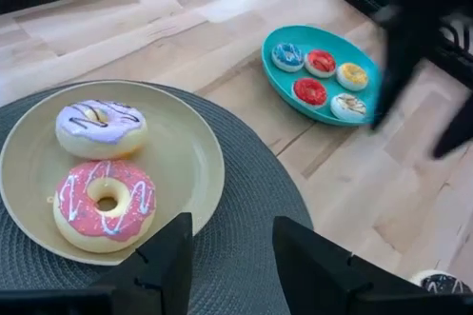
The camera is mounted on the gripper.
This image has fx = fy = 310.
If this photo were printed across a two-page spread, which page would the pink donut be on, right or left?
left

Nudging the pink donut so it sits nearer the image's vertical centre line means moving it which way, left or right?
right

